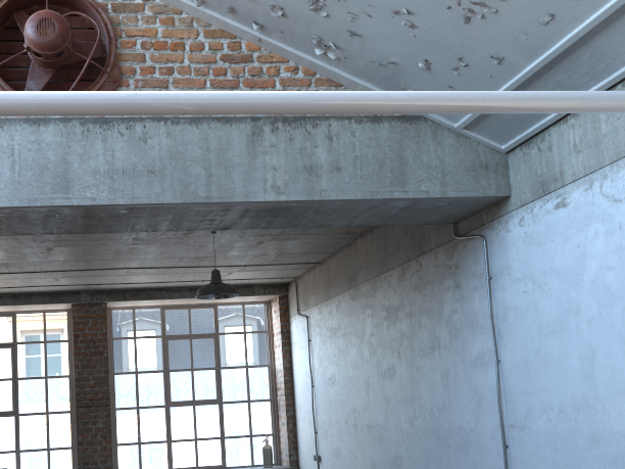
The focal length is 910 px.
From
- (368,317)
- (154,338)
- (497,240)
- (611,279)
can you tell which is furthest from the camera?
(154,338)

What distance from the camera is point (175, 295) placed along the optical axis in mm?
14840

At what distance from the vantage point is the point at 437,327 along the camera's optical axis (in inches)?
351

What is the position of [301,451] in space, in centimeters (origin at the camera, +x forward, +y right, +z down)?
(1462, -17, 353)

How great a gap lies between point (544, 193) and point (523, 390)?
157 centimetres

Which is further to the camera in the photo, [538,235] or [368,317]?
[368,317]

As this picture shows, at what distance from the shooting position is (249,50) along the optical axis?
7211 mm

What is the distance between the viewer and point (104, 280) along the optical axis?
1352 centimetres

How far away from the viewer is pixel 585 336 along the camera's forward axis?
6350 mm

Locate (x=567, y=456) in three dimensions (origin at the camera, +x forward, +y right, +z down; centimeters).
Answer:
(660, 183, 160)

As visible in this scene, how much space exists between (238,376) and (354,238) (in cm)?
516

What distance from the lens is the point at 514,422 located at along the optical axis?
7.39 meters

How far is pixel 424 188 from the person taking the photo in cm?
722

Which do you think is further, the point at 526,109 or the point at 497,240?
the point at 497,240

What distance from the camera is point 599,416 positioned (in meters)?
6.19

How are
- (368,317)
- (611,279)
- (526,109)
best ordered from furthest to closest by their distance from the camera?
(368,317) → (611,279) → (526,109)

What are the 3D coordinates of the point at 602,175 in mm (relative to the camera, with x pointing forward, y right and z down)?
(6145, 1890, -382)

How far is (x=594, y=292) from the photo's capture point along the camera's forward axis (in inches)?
246

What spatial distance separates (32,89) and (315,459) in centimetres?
840

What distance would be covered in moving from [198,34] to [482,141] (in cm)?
240

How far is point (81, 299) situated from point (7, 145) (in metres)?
8.27

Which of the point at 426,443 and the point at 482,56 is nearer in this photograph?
the point at 482,56

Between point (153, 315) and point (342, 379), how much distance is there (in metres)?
4.64
